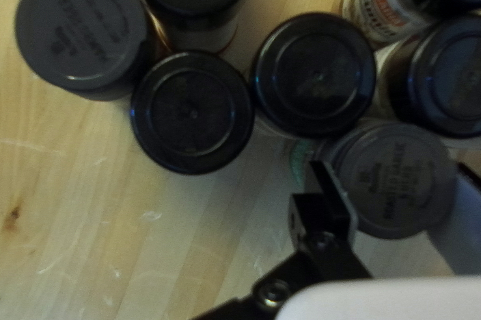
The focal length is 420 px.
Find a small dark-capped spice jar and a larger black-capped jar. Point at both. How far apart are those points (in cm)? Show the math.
Small dark-capped spice jar: pixel (191, 110), depth ≈ 14.6 cm
Larger black-capped jar: pixel (84, 27), depth ≈ 13.7 cm
Offset in the image plane ≈ 4.3 cm
Depth offset = 14.6 − 13.7 = 0.9 cm
Distance = √(offset in the image plane² + depth offset²) = √(4.3² + 0.9²) = 4.4 cm
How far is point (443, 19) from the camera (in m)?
0.153
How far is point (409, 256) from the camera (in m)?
0.271
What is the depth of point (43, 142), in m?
0.250
